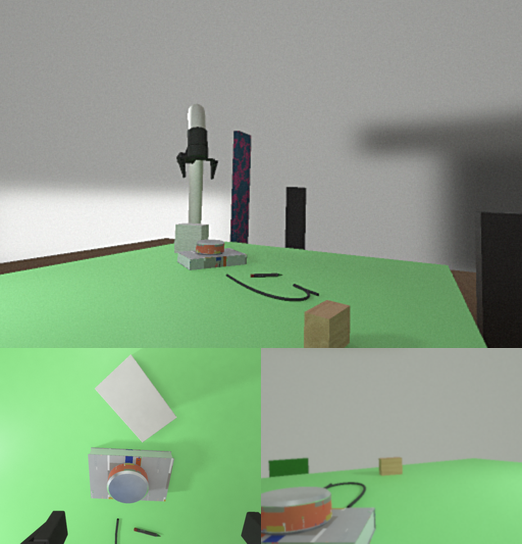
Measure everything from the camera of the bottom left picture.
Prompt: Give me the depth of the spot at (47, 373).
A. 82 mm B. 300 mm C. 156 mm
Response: B.

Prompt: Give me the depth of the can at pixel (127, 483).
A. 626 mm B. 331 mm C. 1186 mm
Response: B.

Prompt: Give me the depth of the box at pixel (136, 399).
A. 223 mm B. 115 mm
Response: A.

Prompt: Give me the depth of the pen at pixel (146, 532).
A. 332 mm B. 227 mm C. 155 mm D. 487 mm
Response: D.

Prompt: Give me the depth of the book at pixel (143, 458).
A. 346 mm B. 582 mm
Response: A.

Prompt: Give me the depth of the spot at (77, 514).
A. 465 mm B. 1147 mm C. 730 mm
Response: A.

